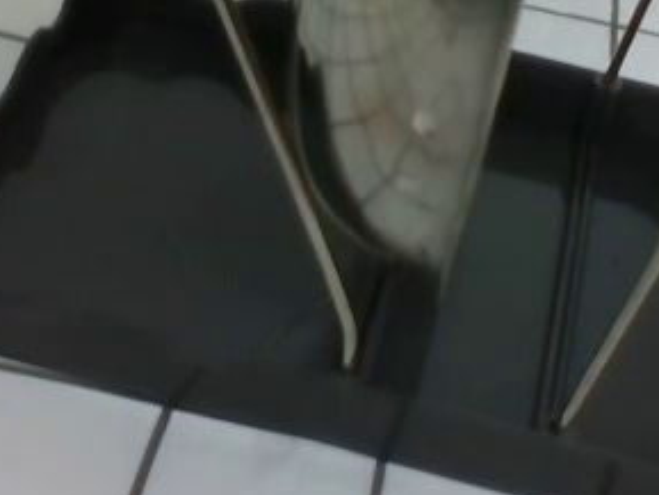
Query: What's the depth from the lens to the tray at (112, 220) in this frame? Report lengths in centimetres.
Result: 34.8
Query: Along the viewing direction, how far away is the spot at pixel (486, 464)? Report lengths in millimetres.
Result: 301
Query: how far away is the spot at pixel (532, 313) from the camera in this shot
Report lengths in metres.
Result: 0.344
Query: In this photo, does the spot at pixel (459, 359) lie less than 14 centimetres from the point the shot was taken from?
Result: nope
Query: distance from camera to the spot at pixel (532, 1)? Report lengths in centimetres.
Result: 45.2
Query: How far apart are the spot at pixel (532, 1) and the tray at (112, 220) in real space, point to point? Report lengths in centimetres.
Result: 17.6
